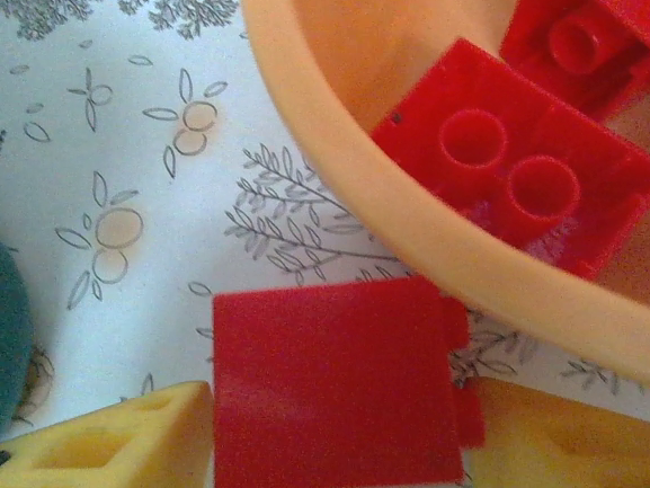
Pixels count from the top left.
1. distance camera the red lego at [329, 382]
7.0 cm
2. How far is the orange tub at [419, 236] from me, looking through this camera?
3.9 cm
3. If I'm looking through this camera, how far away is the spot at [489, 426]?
7.9 cm
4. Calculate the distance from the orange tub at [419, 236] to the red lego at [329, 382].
3.9 cm
